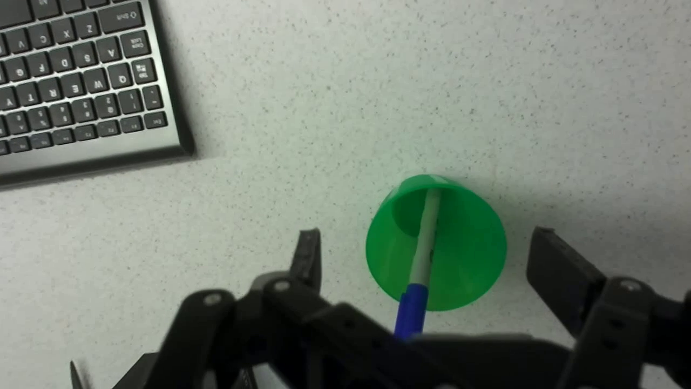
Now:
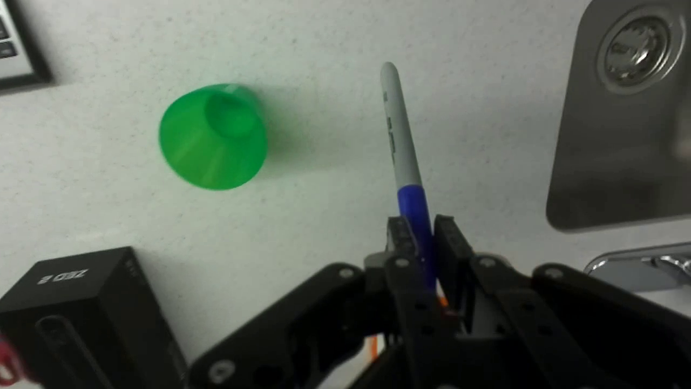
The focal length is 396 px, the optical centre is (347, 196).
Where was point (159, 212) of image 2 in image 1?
hidden
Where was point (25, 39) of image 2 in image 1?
[177, 111]
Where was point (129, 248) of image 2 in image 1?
hidden
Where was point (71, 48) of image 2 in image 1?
[220, 119]
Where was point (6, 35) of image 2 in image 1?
[161, 105]
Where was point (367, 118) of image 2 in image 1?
[561, 206]
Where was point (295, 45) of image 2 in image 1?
[474, 114]
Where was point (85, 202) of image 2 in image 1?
hidden
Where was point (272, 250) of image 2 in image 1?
hidden
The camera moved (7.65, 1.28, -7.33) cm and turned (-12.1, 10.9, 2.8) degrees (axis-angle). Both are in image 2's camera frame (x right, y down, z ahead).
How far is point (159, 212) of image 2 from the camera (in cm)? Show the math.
Match in image 1: hidden, so can't triangulate
Depth by eye: about 40.3 cm
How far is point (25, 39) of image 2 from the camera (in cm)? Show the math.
Match in image 1: (177, 111)
Lens distortion: small
Corrected for the turn = (177, 111) rotated by (12.1, -10.9, -2.8) degrees = (53, 14)
Shift in x = 53 - 25 = 28 px
Pixels from centre = 53 - 347 = -294 px
Depth = (focal length * move right - pixels from centre * move ahead) / shift = (396 * 7.65 - (-294) * (-7.33)) / 28 = (3029.4 - 2155.02) / 28 = 874.38 / 28 = 31.2 cm
